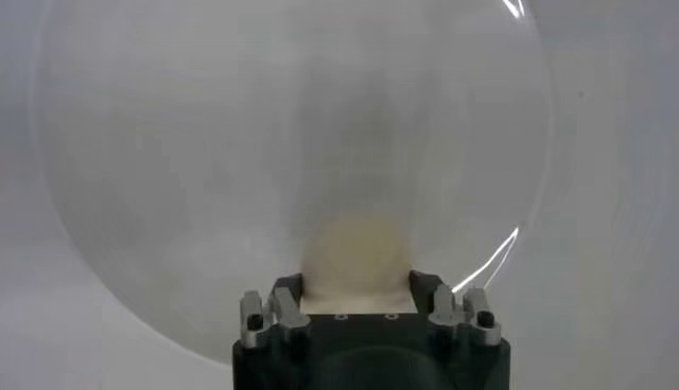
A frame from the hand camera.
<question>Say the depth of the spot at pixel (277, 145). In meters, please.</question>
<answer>about 0.23 m</answer>
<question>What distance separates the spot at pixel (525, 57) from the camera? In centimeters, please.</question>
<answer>about 23 cm</answer>
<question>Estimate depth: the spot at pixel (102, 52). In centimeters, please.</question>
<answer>about 19 cm</answer>
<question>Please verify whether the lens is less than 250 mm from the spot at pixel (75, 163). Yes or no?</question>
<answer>yes</answer>
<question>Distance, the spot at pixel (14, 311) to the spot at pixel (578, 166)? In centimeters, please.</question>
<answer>about 41 cm</answer>
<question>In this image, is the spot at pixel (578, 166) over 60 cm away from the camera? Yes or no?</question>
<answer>no</answer>
